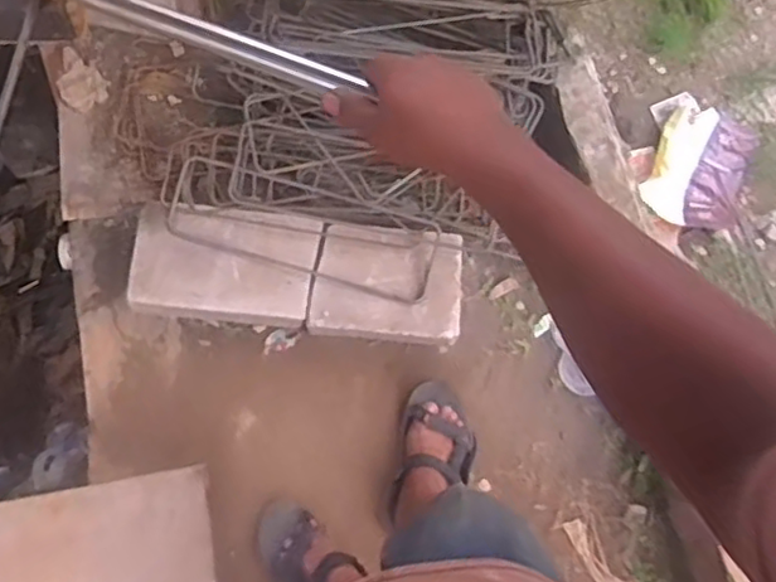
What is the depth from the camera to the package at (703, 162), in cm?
155.6
